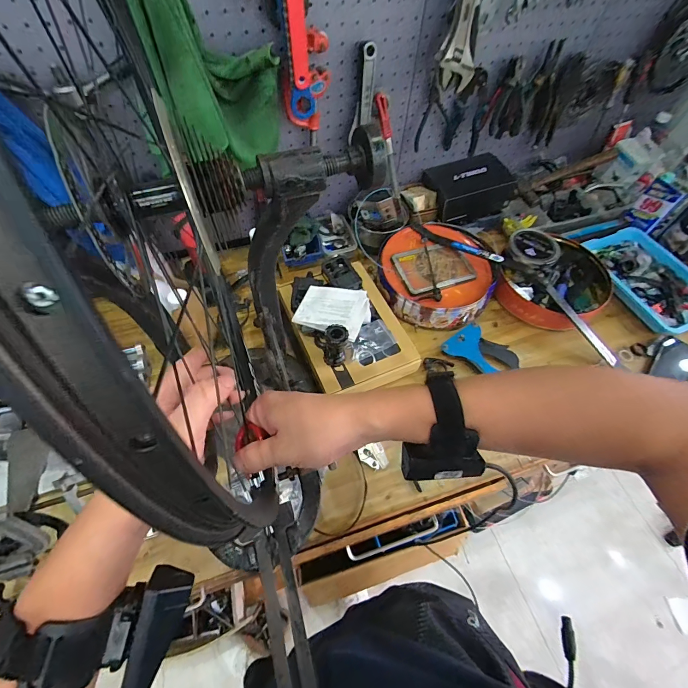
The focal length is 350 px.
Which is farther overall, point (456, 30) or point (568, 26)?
point (568, 26)

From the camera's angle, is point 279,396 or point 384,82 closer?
point 279,396

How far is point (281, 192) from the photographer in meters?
0.330

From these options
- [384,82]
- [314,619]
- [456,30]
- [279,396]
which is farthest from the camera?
[314,619]

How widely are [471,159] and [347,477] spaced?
84.2cm

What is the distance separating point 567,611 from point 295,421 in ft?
5.432

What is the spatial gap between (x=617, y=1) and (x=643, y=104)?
299 millimetres

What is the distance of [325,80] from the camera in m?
0.692

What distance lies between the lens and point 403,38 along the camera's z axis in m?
0.703

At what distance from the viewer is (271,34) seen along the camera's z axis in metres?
0.638

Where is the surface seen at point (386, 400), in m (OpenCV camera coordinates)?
(0.033, 0.044, 0.274)

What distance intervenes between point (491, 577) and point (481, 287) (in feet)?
3.612

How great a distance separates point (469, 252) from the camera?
0.871 m

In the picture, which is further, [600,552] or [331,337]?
[600,552]

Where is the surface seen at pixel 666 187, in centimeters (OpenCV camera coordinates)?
(84.6, -40.9, 92.3)

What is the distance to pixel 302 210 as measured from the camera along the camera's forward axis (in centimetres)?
38.0

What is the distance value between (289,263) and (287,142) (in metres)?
0.280

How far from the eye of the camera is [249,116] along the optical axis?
2.230ft

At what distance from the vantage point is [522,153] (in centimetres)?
102.2

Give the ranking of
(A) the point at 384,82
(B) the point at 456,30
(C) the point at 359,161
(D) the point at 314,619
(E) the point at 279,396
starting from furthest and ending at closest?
1. (D) the point at 314,619
2. (A) the point at 384,82
3. (B) the point at 456,30
4. (C) the point at 359,161
5. (E) the point at 279,396

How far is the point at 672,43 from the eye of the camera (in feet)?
2.722

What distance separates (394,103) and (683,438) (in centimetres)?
85.0

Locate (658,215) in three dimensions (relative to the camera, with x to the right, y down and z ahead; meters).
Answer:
(0.870, -0.355, 0.973)
